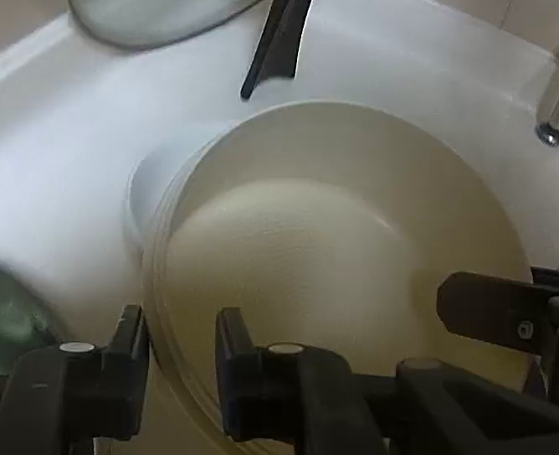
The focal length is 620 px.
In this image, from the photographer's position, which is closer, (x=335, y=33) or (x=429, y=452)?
(x=429, y=452)

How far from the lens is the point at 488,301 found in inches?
7.05

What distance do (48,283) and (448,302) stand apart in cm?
21.3

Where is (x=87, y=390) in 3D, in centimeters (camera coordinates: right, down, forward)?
(-3.2, 2.8, 10.0)

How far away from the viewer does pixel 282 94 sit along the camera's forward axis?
488 mm

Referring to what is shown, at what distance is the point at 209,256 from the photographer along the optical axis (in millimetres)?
195

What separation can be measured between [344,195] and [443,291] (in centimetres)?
4.9

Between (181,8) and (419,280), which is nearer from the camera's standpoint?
(419,280)

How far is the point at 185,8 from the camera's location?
0.505 metres

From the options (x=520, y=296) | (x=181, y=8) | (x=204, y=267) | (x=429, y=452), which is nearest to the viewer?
(x=429, y=452)

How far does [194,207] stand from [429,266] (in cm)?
8.4

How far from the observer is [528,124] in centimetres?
55.2

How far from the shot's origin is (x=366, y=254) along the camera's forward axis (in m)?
0.217

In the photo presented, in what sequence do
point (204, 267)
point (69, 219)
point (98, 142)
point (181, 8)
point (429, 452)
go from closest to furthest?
1. point (429, 452)
2. point (204, 267)
3. point (69, 219)
4. point (98, 142)
5. point (181, 8)

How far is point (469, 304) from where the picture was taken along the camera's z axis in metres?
0.187

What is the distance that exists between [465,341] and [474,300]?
0.063 ft

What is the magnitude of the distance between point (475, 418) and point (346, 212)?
0.442 feet

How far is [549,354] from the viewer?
149 mm

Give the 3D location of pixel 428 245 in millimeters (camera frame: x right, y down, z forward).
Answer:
(52, 7, 213)

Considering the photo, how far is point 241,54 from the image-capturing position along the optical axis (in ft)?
1.689

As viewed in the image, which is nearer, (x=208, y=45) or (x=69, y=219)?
(x=69, y=219)

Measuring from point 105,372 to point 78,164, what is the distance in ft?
0.979

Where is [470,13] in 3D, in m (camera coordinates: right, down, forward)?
(0.185, -0.195, 0.546)
